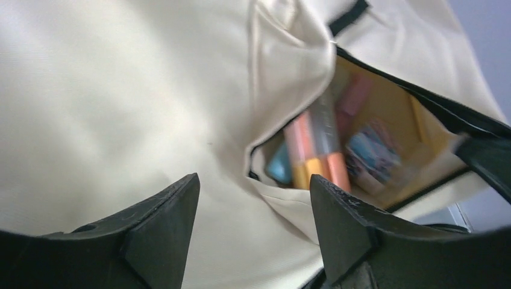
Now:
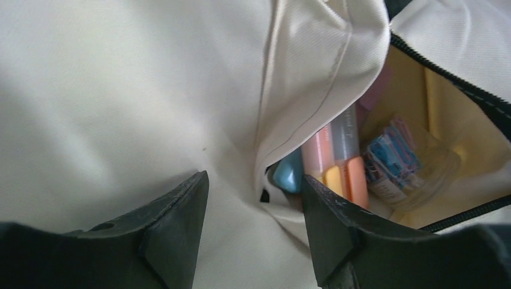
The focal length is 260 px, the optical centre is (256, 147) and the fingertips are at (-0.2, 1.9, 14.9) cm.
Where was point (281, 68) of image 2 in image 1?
[263, 79]
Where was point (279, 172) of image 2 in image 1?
[271, 165]
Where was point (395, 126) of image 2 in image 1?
[371, 126]
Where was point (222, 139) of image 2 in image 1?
[224, 135]
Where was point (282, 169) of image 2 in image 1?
[274, 162]
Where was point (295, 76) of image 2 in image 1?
[273, 84]
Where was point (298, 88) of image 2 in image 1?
[277, 93]
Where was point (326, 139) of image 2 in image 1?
[306, 135]
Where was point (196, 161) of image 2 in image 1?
[202, 153]
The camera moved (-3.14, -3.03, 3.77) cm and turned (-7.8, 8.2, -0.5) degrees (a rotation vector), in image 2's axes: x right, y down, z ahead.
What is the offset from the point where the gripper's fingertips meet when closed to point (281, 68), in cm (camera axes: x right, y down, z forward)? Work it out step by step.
Same point in image 1: (263, 79)
Lens distortion: small
With the camera's turn undone = (263, 79) rotated by (7.8, -8.2, 0.5) degrees = (226, 39)
Parallax in x = 226 − 281 = -55 px
Pixels from centre = 226 − 256 = -30 px
Depth = (focal length × move right − pixels from centre × move ahead) / parallax = (260 × (-3.14) − (-30) × 3.77) / (-55) = (-816.4 − (-113.1)) / (-55) = -703.3 / (-55) = 12.8 cm
Right of the camera = (x − centre x) × depth / focal length = (281 − 256) × 12.8 / 260 = 1.2 cm
Down from the camera = (y − centre y) × depth / focal length = (68 − 147) × 12.8 / 260 = -3.9 cm
Offset = (right, down, depth) − fingertips = (1.2, -3.9, 12.8) − (-0.2, 1.9, 14.9) = (1.4, -5.8, -2.1) cm
Would closing now pinch that exact spot? no
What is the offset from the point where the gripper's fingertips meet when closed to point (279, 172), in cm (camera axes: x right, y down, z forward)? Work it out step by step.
Same point in image 1: (271, 165)
Lens distortion: small
With the camera's turn undone = (271, 165) rotated by (7.8, -8.2, 0.5) degrees = (234, 129)
Parallax in x = 234 − 279 = -45 px
Pixels from centre = 234 − 256 = -22 px
Depth = (focal length × move right − pixels from centre × move ahead) / parallax = (260 × (-3.14) − (-22) × 3.77) / (-45) = (-816.4 − (-82.94)) / (-45) = -733.46 / (-45) = 16.3 cm
Right of the camera = (x − centre x) × depth / focal length = (279 − 256) × 16.3 / 260 = 1.4 cm
Down from the camera = (y − centre y) × depth / focal length = (172 − 147) × 16.3 / 260 = 1.6 cm
Offset = (right, down, depth) − fingertips = (1.4, 1.6, 16.3) − (-0.2, 1.9, 14.9) = (1.6, -0.3, 1.4) cm
Would closing now pinch that exact spot? maybe
